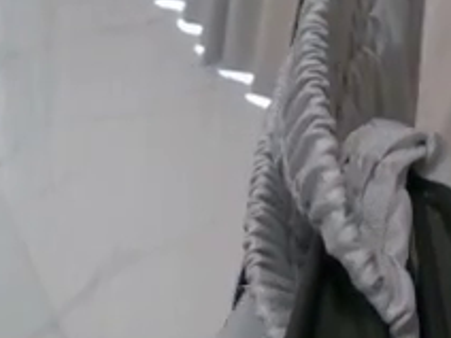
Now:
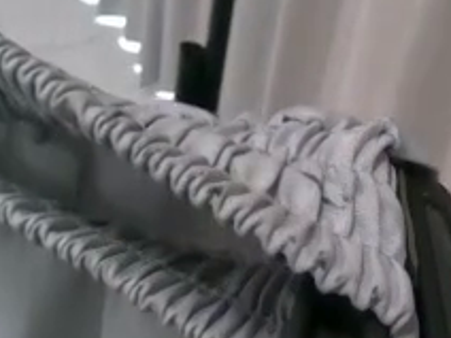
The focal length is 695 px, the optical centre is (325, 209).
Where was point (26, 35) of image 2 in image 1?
[93, 17]
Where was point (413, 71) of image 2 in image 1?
out of view
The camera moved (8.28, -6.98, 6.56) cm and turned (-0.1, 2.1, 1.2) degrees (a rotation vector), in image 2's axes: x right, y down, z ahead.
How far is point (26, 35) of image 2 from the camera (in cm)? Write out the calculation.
Same point in image 1: (93, 17)
Lens distortion: small
Corrected for the turn = (93, 17) rotated by (0.1, -2.1, -1.2) degrees = (60, 18)
Shift in x = 60 - 26 = 34 px
Pixels from centre = 60 - 325 = -265 px
Depth = (focal length * move right - pixels from centre * move ahead) / shift = (695 * 8.28 - (-265) * 6.56) / 34 = (5754.6 - (-1738.4)) / 34 = 7493 / 34 = 220.4 cm
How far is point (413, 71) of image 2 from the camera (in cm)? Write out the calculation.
Same point in image 1: out of view, so can't triangulate
Depth by eye: about 134.3 cm
